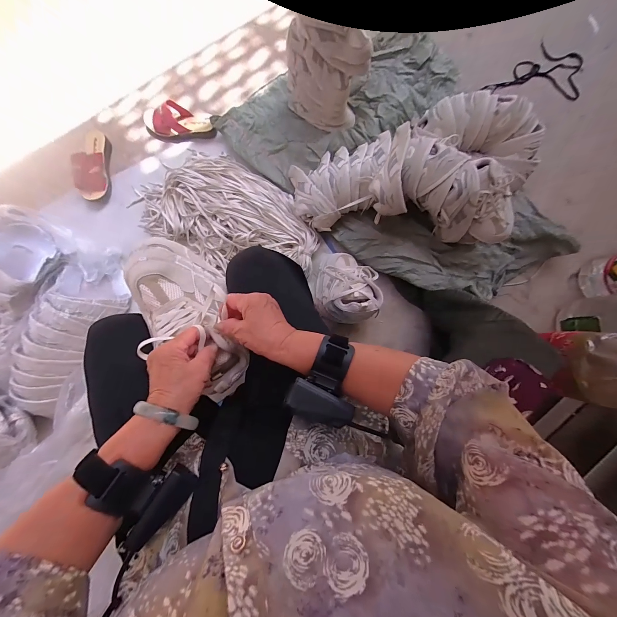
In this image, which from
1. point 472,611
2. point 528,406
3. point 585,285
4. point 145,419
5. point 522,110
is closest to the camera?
point 472,611

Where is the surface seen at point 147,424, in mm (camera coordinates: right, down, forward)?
(-156, 113, 260)

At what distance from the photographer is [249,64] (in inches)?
36.75

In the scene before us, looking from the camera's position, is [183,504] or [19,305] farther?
[19,305]

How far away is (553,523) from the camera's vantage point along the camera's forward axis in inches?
6.18

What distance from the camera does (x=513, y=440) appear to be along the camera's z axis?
203 mm

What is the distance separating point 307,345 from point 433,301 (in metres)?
0.535

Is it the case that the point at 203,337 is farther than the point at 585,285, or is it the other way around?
the point at 585,285

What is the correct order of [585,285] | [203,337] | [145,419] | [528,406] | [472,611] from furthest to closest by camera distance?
1. [585,285]
2. [528,406]
3. [203,337]
4. [145,419]
5. [472,611]

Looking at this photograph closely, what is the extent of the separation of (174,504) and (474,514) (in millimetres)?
268

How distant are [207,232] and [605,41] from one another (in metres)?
1.658

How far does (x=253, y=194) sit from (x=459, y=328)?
64.1 cm

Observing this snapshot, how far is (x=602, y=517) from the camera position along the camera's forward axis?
159 millimetres

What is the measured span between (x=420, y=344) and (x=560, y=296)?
513mm

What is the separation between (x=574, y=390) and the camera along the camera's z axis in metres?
0.635

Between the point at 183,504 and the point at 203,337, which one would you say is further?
the point at 203,337

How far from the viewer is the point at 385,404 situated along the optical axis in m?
0.268

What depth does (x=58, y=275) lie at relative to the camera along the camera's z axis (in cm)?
69.0

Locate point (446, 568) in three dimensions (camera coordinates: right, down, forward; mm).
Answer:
(75, 141, 145)

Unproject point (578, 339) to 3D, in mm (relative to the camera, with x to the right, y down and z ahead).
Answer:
(617, 71, 613)

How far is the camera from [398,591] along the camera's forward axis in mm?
147

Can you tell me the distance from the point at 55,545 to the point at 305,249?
26.69 inches

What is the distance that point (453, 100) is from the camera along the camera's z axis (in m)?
0.735
